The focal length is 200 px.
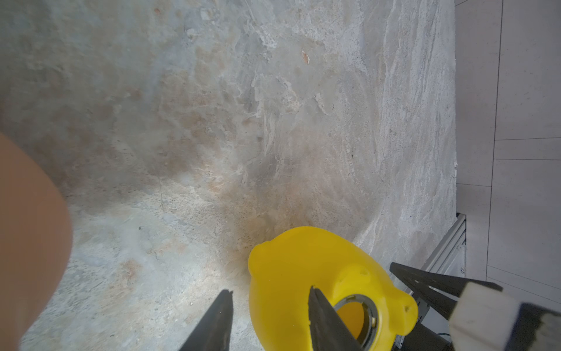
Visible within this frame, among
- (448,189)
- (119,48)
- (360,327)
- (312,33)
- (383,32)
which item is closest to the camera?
(119,48)

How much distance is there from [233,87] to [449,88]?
0.410 meters

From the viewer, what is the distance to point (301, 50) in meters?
0.177

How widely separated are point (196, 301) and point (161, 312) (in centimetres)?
2.5

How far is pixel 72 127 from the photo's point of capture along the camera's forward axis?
108 mm

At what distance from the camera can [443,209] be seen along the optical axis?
41.3 cm

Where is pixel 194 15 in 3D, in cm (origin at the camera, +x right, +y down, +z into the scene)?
(-5.2, -10.5, 13.0)

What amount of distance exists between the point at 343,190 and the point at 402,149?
138mm

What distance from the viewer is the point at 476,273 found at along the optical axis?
52.1 cm

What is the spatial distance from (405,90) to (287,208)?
0.790 feet

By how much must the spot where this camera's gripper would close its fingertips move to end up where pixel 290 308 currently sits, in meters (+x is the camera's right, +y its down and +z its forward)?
(0.011, 0.017, 0.019)

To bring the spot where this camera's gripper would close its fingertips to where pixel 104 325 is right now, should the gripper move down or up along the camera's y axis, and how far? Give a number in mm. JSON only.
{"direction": "down", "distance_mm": 36}

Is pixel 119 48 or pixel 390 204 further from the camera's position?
pixel 390 204

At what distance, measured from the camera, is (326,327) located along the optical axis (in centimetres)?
6.8

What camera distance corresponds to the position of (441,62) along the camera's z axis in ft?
1.050

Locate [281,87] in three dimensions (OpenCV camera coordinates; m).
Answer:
(0.008, -0.079, 0.172)

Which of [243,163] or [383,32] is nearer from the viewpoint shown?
[243,163]

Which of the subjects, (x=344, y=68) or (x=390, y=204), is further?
(x=390, y=204)

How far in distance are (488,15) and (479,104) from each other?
5.29 inches

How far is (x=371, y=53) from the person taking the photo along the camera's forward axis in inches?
8.93

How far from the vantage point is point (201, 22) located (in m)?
0.133

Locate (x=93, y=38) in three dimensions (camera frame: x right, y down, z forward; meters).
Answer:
(-0.097, -0.075, 0.107)

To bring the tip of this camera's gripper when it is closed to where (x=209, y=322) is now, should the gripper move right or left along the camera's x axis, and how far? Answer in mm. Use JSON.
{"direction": "left", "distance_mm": 23}

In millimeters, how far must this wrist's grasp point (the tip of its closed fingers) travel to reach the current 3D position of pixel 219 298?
25

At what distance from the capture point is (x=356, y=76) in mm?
219

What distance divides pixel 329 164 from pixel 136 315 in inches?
8.12

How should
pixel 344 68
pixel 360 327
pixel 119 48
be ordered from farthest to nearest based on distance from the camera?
pixel 344 68, pixel 360 327, pixel 119 48
